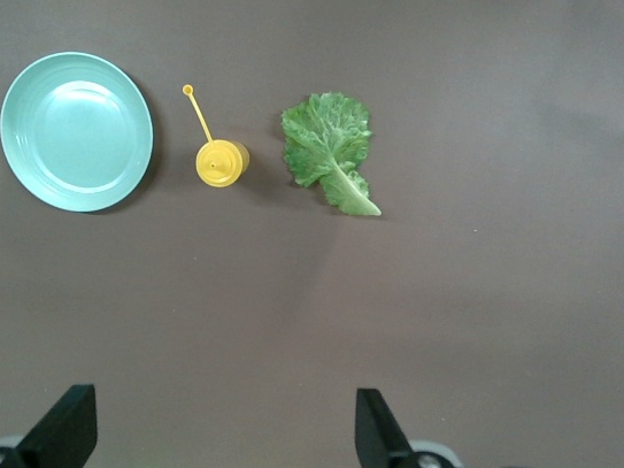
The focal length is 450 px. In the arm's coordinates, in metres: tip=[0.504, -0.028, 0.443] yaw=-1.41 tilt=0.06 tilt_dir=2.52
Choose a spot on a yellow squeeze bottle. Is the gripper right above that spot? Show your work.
Yellow squeeze bottle: at (220, 162)
Spot straight below the gripper: (262, 227)
Gap right in the picture ≈ -0.037 m
Gap up in the picture ≈ 0.087 m
Picture right, in the arm's axes = (cos(yaw), sin(yaw)) = (cos(-1.41), sin(-1.41)) = (0.160, -0.987)
Picture up, in the arm's axes = (-sin(yaw), cos(yaw)) = (0.987, 0.160)
Move = gap right · picture right + gap up · picture up = -0.037 · (0.160, -0.987) + 0.087 · (0.987, 0.160) = (0.080, 0.050) m
New position = tip + move = (0.504, -0.028) + (0.080, 0.050) = (0.584, 0.022) m
Distance to move = √(0.080² + 0.050²) = 0.094 m
Lined up (within 0.02 m)? 0.094 ≥ 0.02, so no
